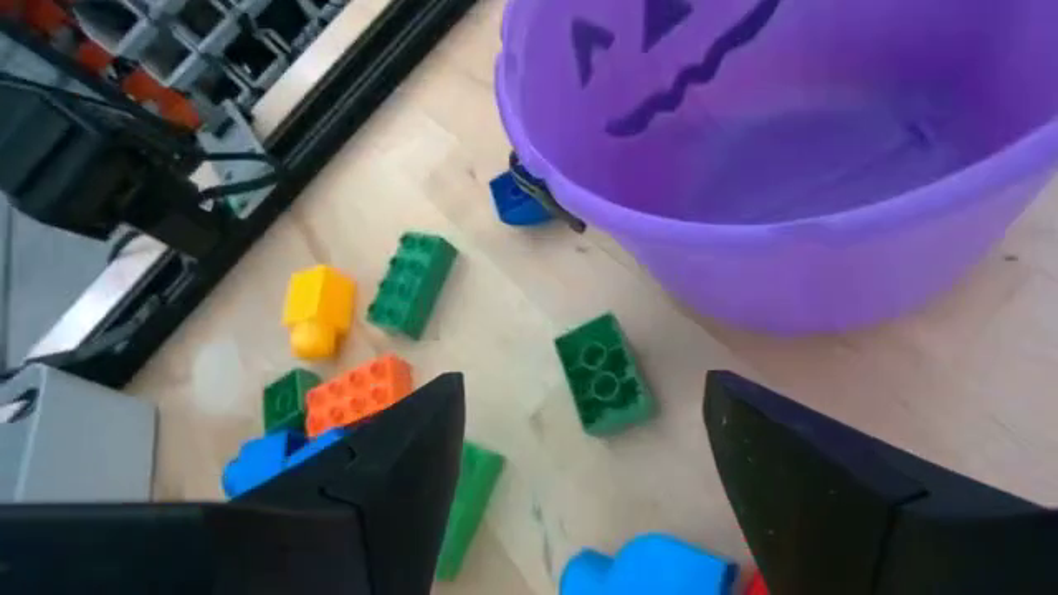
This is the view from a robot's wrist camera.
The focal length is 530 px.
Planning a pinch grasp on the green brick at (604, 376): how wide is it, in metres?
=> Maybe 0.032 m.
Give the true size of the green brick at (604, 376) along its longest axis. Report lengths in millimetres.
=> Approximately 52 mm.
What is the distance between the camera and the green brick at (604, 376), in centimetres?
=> Its depth is about 24.3 cm.
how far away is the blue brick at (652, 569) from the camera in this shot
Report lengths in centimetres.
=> Close to 19.3 cm.
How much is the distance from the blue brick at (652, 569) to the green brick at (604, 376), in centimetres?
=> Close to 8.2 cm.
